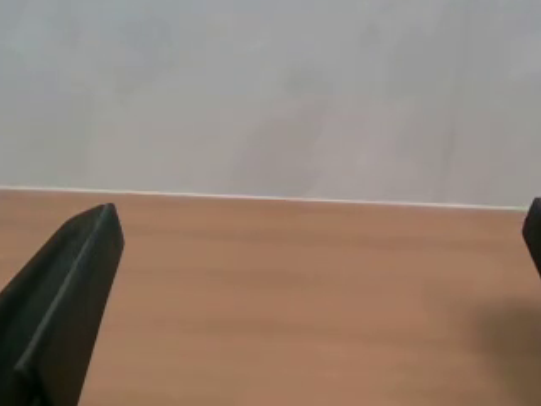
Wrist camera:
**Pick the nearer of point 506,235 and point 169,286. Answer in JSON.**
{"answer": "point 169,286"}

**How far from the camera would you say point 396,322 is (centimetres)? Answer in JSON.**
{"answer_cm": 67.0}

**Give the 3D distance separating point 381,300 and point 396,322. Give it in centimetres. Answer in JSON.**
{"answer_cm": 4.5}

